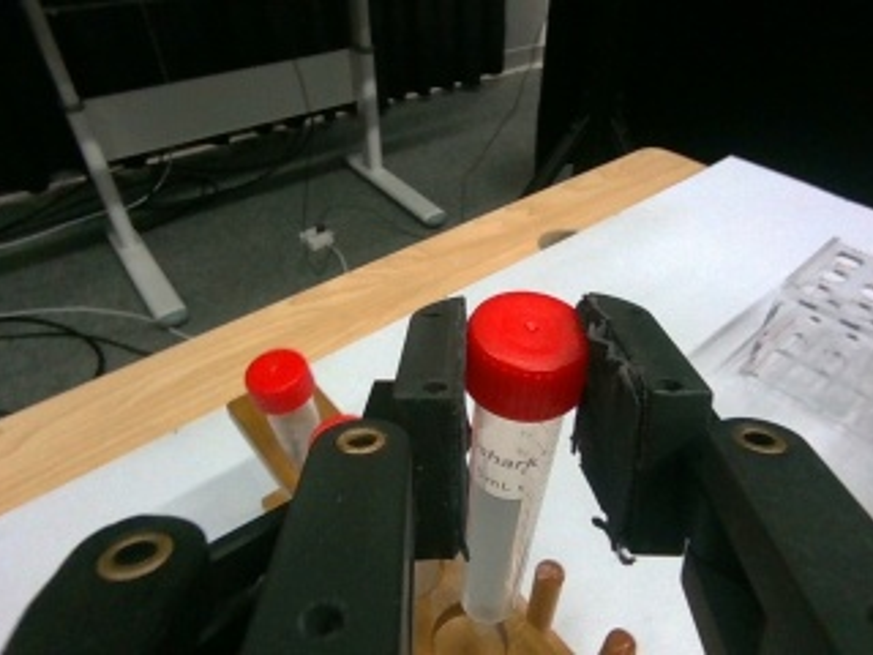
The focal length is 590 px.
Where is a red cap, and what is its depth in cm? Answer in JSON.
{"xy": [527, 350], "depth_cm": 8.8}
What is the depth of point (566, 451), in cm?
33.6
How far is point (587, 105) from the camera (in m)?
1.51
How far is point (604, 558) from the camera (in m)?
0.29
